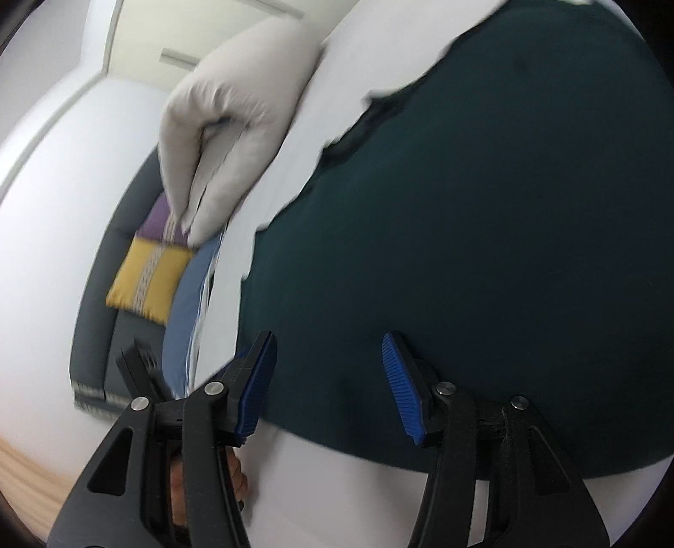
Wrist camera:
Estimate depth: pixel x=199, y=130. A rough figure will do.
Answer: about 25 inches
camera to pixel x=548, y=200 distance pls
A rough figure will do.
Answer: about 3 inches
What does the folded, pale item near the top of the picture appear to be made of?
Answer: It appears to be made of soft, padded fabric.
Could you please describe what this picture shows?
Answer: The picture shows black gripper fingers with blue pads in front of a dark green cloth spread on a white surface, with a folded pale padded item and several cushions on a dark seat in the background.
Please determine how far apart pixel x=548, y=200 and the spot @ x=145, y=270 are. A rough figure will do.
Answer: about 57 inches
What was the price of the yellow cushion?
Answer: The price of the yellow cushion cannot be determined from the photo.
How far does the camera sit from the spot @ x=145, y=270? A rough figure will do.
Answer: about 42 inches
